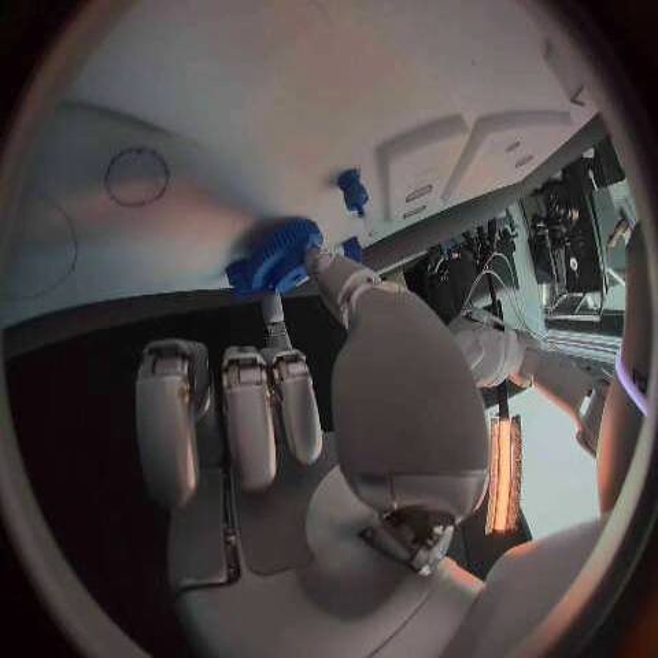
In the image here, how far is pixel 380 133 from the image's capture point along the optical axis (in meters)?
0.068

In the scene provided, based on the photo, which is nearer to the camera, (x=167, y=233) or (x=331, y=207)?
(x=167, y=233)

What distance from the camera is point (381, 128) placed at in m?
0.065

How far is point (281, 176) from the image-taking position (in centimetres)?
7.6

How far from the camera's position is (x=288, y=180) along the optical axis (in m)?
0.081

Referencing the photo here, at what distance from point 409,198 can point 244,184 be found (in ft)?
0.423

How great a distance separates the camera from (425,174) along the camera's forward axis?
102mm

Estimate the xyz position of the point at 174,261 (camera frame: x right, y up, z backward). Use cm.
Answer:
(-9.3, 3.4, -8.9)

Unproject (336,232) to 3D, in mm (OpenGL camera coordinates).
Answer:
(12, 75, -169)

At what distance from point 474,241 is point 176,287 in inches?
33.71

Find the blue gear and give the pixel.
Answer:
(278, 257)

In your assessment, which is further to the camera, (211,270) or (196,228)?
(211,270)

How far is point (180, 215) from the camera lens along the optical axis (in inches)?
2.50

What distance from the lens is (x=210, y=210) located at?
73 mm

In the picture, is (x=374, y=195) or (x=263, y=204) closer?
(x=263, y=204)

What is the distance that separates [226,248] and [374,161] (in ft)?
0.343

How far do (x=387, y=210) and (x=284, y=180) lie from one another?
0.106 m

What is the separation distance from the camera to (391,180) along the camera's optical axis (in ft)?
0.331
